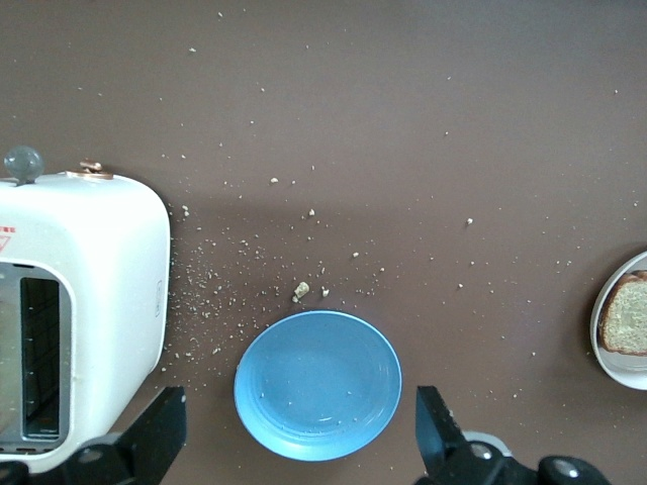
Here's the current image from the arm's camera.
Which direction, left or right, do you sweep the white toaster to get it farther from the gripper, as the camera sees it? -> left
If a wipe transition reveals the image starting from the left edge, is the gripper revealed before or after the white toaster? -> after
